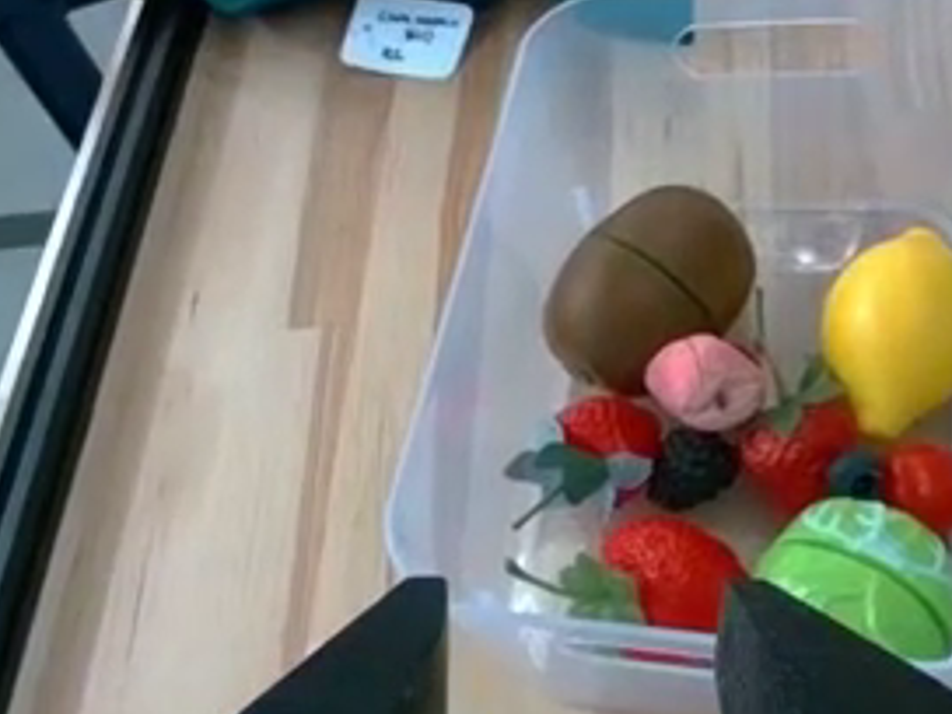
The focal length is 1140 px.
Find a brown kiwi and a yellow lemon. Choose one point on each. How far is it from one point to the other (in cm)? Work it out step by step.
Brown kiwi: at (649, 281), depth ≈ 31.4 cm
Yellow lemon: at (908, 327), depth ≈ 29.0 cm
Gap across the image ≈ 6.5 cm
Depth gap = 31.4 - 29.0 = 2.4 cm
Straight-line distance = √(gap across the image² + depth gap²) = √(6.5² + 2.4²) = 6.9 cm
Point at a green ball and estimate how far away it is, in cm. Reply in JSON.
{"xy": [862, 572], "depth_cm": 24.6}
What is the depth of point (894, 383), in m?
0.293
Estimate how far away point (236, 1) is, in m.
0.470
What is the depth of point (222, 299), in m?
0.414
